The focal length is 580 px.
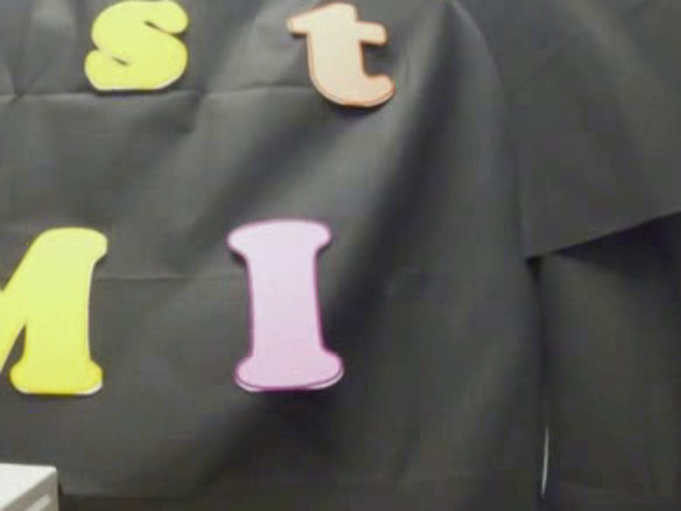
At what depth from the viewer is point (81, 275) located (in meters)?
0.784

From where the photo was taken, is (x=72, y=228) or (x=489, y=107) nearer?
(x=72, y=228)

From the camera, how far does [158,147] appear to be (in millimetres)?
887

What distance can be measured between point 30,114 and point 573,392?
3.404ft

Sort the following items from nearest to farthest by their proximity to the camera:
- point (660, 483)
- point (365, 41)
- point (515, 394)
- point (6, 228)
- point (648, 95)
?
1. point (660, 483)
2. point (648, 95)
3. point (6, 228)
4. point (515, 394)
5. point (365, 41)

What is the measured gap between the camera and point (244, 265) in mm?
843

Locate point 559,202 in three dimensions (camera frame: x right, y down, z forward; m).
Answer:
(0.369, -0.108, 0.884)

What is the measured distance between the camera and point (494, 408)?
86.6cm

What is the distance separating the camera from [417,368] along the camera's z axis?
0.879 metres

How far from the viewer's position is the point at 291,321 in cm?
82.0

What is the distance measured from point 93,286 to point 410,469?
1.959ft

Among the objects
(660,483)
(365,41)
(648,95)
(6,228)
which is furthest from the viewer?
(365,41)

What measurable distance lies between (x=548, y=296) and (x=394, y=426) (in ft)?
1.171

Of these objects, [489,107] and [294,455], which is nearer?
[294,455]

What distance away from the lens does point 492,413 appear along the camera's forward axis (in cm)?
86.3

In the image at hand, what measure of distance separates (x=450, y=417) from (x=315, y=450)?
9.04 inches

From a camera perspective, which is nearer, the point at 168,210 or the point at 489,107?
the point at 168,210

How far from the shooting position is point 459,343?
89.8 centimetres

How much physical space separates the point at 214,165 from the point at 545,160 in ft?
1.850

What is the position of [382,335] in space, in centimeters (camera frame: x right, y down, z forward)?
(6.9, 14.1, 87.9)

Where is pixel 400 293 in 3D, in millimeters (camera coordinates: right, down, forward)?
(99, 67, 910)

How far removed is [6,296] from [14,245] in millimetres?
96

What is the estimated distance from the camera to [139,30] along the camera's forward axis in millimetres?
929
